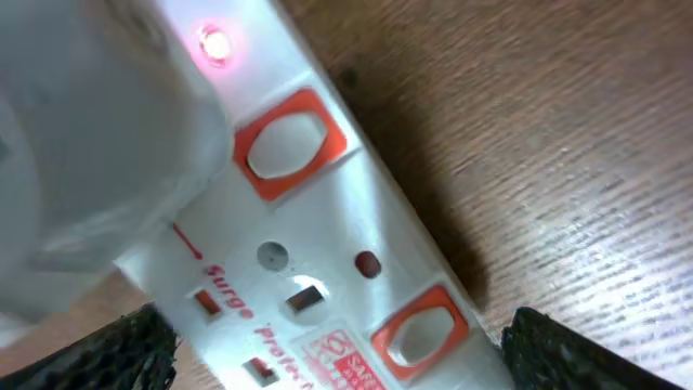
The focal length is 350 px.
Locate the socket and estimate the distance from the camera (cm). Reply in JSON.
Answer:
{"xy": [324, 260], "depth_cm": 7.8}

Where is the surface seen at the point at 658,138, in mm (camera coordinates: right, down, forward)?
(80, -14, 88)

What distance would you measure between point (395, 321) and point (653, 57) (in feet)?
0.29

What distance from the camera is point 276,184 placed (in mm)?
75

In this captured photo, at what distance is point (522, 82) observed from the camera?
0.09m

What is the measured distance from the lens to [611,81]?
0.09 metres

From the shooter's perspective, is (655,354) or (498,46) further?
(655,354)

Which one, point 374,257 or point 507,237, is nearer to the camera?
point 374,257

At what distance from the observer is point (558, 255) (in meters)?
0.10

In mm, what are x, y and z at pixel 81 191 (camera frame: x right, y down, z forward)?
(-33, 0, 44)

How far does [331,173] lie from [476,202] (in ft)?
0.15

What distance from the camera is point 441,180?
0.10m

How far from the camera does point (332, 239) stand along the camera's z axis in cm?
7.6

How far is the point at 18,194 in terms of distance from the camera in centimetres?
4.2

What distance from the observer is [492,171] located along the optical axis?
9.5 cm

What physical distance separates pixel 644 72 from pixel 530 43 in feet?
0.09

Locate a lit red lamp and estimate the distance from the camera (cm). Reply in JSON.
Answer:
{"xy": [214, 43], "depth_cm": 6.8}

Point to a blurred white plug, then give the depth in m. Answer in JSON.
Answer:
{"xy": [88, 141], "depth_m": 0.042}

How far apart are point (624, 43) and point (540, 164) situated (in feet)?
0.11

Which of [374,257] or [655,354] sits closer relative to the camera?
[374,257]
